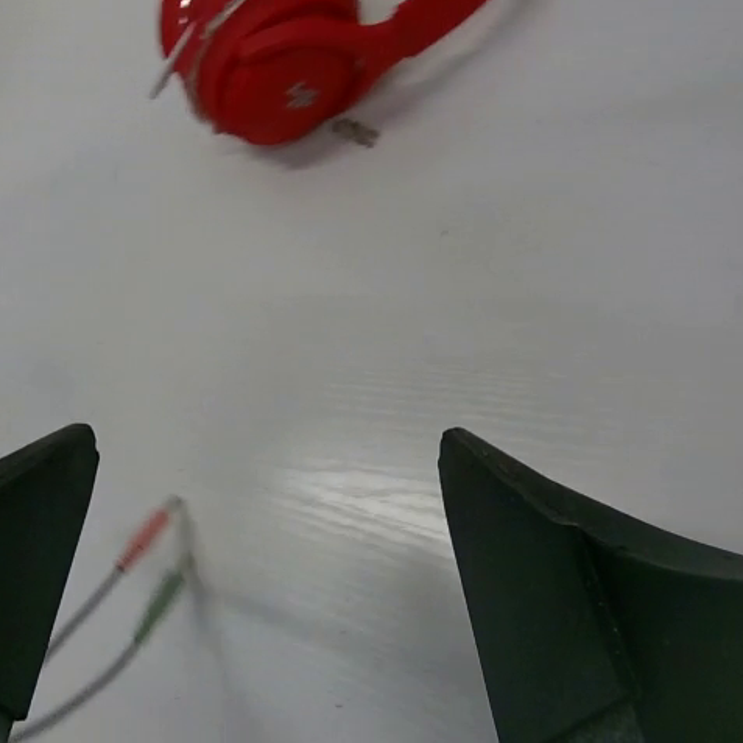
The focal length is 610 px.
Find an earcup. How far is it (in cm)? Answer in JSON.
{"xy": [265, 100], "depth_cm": 28.2}
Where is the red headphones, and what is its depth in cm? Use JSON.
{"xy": [268, 66], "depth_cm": 26.7}
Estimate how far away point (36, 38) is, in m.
0.542
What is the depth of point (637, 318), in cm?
20.9
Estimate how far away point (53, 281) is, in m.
0.398
